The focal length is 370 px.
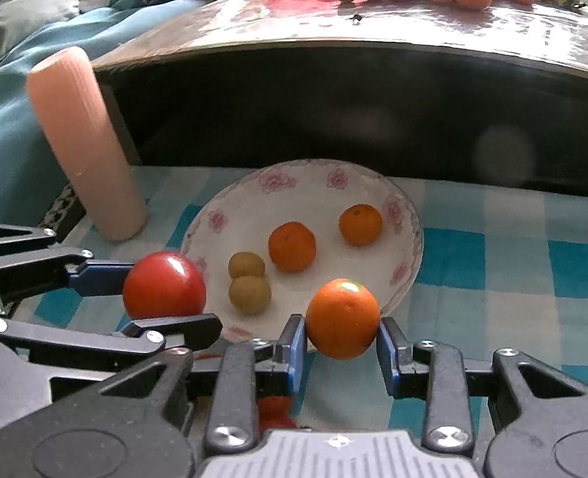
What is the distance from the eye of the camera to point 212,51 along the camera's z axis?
0.28 meters

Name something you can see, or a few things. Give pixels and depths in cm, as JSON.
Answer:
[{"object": "blue-and-white checked cloth", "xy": [512, 252], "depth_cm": 25.8}, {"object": "orange", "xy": [342, 318], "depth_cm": 13.1}, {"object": "ribbed pink cylinder", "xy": [86, 151], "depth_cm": 27.1}, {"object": "flowered plate", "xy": [402, 212], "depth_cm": 27.3}]

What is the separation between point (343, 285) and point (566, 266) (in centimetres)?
21.7

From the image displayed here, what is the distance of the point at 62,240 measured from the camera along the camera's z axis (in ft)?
1.19

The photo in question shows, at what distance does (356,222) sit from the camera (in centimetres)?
27.4

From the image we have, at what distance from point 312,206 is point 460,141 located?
0.14m

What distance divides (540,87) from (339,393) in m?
0.26

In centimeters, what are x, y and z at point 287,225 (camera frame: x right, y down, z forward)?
(-0.5, -1.0, 27.5)

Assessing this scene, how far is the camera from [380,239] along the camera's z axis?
0.28 meters

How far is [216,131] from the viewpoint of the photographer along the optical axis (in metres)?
0.36

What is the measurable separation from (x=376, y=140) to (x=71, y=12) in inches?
36.18

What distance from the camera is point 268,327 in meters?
0.25

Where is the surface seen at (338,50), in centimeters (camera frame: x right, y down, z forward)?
(3.0, -13.9, 24.9)

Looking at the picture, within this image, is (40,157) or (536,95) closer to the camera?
(536,95)

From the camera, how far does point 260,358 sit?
4.06 inches

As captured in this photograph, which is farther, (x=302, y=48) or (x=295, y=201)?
(x=295, y=201)

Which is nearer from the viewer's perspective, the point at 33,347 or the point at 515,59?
the point at 33,347

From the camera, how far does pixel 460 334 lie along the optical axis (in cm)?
22.7
